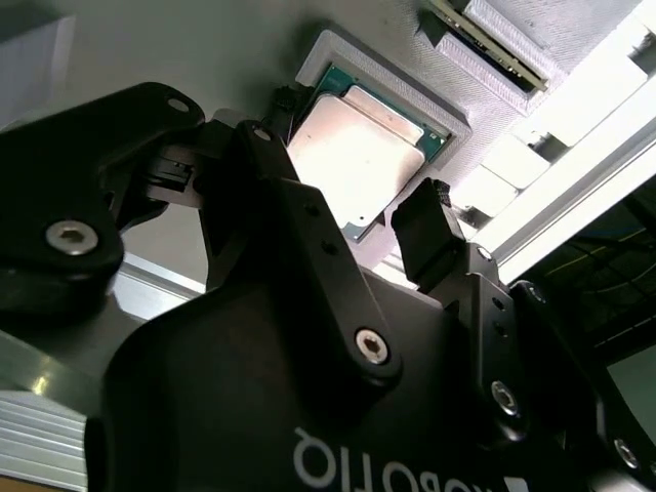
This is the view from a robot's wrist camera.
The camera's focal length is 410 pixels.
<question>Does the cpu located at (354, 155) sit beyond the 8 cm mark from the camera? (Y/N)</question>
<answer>Y</answer>
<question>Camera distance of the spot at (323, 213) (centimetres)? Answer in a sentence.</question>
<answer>The spot at (323, 213) sits about 9.5 cm away.</answer>
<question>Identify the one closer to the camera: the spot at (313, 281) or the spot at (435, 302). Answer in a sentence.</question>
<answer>The spot at (313, 281) is in front.</answer>
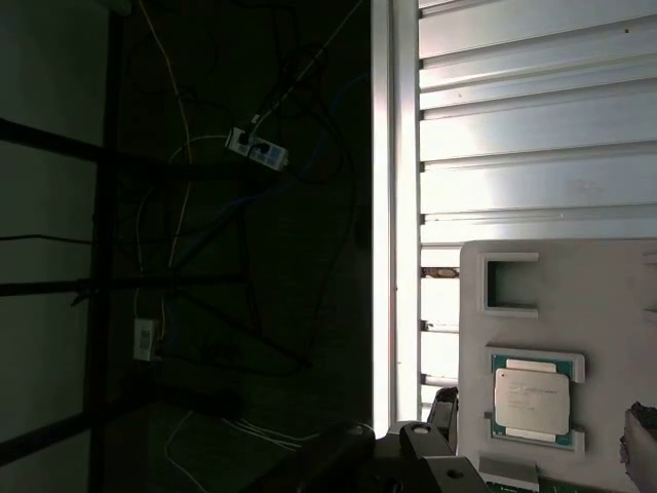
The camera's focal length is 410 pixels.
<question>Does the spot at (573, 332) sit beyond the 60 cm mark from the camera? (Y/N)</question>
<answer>N</answer>
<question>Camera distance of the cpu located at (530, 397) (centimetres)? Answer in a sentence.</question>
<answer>The cpu located at (530, 397) sits about 25.4 cm away.</answer>
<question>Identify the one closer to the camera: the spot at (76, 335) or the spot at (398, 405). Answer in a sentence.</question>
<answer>The spot at (398, 405) is in front.</answer>
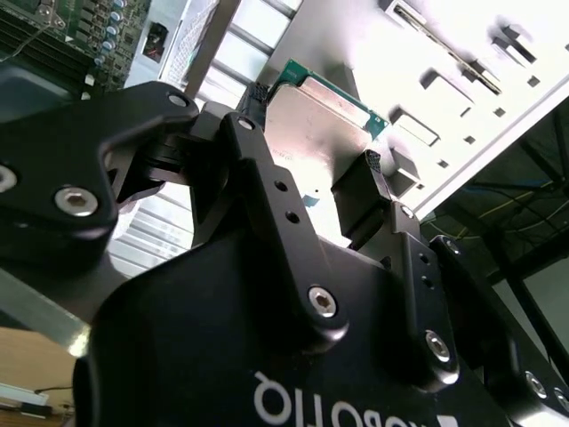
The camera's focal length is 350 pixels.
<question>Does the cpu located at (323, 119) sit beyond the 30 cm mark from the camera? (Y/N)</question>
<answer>N</answer>
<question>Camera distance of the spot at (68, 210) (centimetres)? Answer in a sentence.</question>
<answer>The spot at (68, 210) sits about 6.1 cm away.</answer>
